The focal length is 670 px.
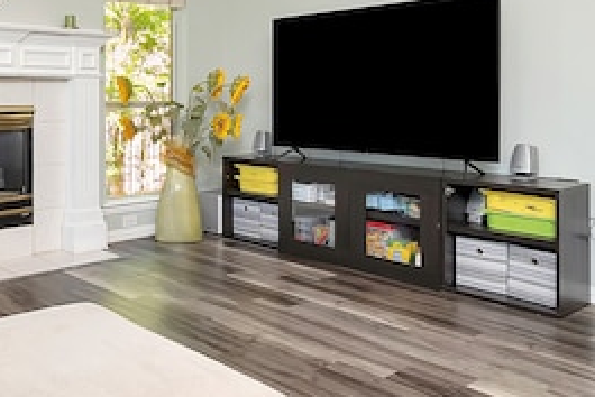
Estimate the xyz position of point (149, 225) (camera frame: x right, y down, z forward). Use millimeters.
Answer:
(-1180, 207, 5212)

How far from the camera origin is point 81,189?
460 centimetres

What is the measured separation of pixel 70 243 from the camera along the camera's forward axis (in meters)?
4.57

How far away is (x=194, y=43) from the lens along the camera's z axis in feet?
17.4

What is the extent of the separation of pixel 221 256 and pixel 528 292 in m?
1.86

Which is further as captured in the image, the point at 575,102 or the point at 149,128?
the point at 149,128

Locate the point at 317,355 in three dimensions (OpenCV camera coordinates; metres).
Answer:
(0.06, 0.63, 2.97)

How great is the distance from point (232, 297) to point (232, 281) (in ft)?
1.00

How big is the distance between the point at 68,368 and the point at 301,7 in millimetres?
3931

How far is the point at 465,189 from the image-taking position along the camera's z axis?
401 centimetres

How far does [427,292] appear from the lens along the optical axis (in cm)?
396

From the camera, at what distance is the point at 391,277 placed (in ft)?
13.6

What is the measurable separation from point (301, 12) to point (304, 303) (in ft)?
7.58

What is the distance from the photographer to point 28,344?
1591 millimetres

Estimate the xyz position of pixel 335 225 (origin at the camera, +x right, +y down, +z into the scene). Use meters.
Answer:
(0.21, 0.15, 4.37)

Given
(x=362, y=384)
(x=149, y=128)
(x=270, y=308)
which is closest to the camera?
(x=362, y=384)

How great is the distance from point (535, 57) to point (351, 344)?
1.97 metres

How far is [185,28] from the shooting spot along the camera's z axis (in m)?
5.25

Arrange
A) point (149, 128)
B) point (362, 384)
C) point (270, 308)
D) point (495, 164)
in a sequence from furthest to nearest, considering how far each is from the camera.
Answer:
point (149, 128), point (495, 164), point (270, 308), point (362, 384)

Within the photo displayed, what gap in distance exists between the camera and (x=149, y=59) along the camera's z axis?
16.8ft

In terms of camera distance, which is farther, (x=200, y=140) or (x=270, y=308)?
(x=200, y=140)

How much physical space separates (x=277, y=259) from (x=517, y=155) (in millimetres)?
1616
